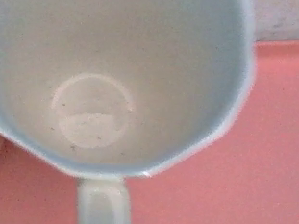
Depth estimate for the spot at pixel 124,215, please. Measure in millimetres. Tell me briefly. Answer: Roughly 103 millimetres.
The spot at pixel 124,215 is how far from the spot at pixel 80,87, in millimetres? Tell me briefly. Answer: Roughly 112 millimetres in a straight line.
So how far is the spot at pixel 239,212 from the spot at pixel 266,190, in millimetres? Tell me briefly. Answer: Roughly 20 millimetres in a straight line.
Estimate, in the real 3D scene, the distance from the spot at pixel 183,174 to the spot at pixel 225,96. Measure in millimetres. Answer in a sentence. Answer: I get 107 millimetres.
Looking at this photo, what's the depth of the spot at pixel 183,174, in millimetres? Tell me briefly. Answer: 212 millimetres, roughly.
How far does the spot at pixel 239,212 lie from the point of view of this shot, in millimetres? Answer in a sentence. Answer: It's roughly 212 millimetres from the lens.
Say the depth of the spot at pixel 80,87. Measure in millimetres. Tell me briefly. Answer: About 202 millimetres from the camera.
Depth check: is the spot at pixel 225,96 in front of the spot at pixel 266,190 from the camera's point of view? Return a boolean. Answer: True
